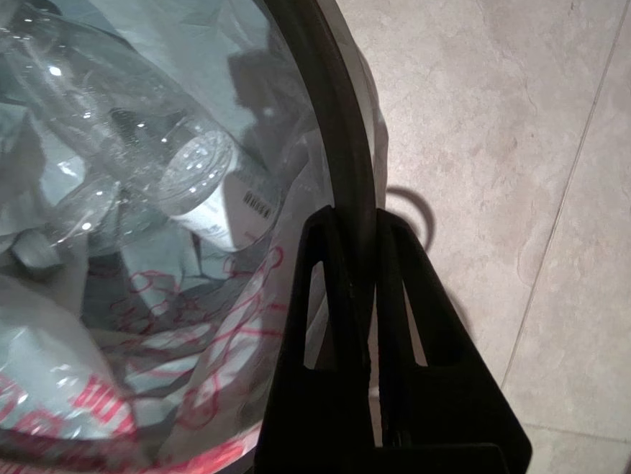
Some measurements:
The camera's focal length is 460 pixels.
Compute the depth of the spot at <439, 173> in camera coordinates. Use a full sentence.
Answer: The camera sees the spot at <439, 173> at a depth of 0.456 m.
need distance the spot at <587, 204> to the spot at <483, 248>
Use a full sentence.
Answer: In the real scene, the spot at <587, 204> and the spot at <483, 248> are separated by 0.112 m, point to point.
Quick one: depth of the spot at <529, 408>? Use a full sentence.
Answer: The photo places the spot at <529, 408> at a depth of 0.514 m.
